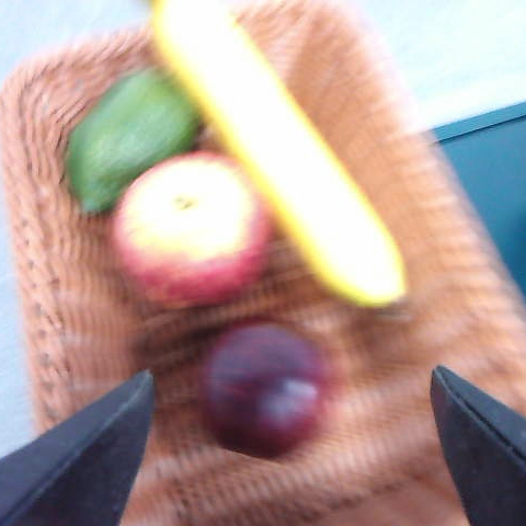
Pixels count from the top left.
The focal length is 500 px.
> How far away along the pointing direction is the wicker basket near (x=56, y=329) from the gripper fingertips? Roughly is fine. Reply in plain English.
Looks like 8 centimetres.
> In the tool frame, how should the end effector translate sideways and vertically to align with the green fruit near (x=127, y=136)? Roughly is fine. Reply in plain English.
Move 8 centimetres left and 4 centimetres up.
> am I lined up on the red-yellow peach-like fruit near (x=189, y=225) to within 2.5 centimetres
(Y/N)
N.
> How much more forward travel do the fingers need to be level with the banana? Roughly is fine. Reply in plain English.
About 14 centimetres, forward only.
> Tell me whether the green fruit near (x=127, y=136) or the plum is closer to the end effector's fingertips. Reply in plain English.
The plum — that one's closer.
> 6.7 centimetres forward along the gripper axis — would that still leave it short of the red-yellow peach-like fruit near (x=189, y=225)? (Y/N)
Y.
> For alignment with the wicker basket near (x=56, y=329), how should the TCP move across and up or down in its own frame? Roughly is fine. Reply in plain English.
Shift 10 centimetres left and 3 centimetres down.
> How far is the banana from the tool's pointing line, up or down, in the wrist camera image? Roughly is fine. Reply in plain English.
Go 3 centimetres up.
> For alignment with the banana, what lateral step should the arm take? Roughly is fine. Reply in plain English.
Should be 1 centimetre left.
